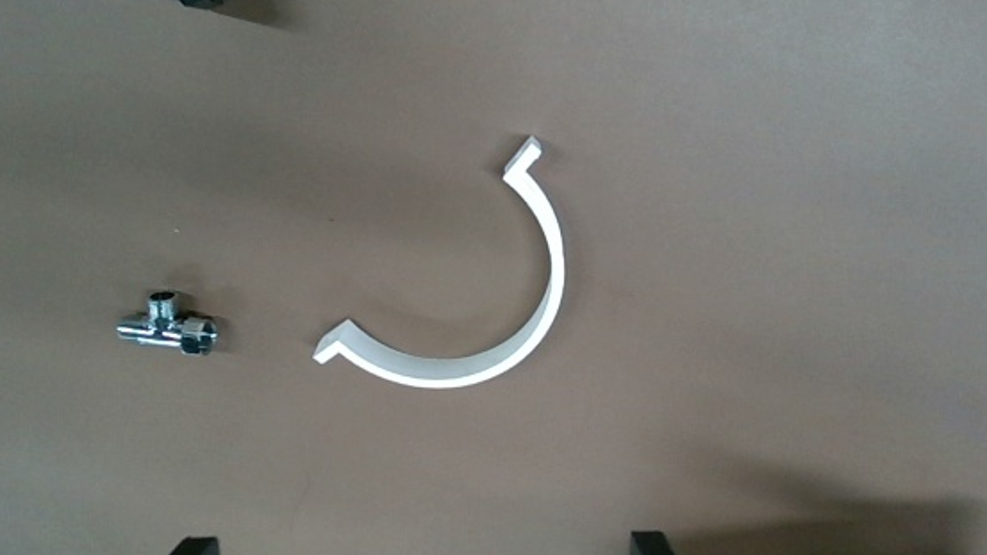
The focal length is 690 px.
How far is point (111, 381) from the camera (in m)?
0.485
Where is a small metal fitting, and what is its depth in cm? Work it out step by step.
Pixel: (165, 325)
Edge pixels: (164, 345), (176, 293)
Span in the image = sqrt((176 - 164)^2 + (345 - 293)^2) = 53 px
Actual span: about 3.6 cm
Depth = focal length * actual span / span in the image = 690 * 3.6 / 53 = 46.9 cm
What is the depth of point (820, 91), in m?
0.374
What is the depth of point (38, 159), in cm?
42.1
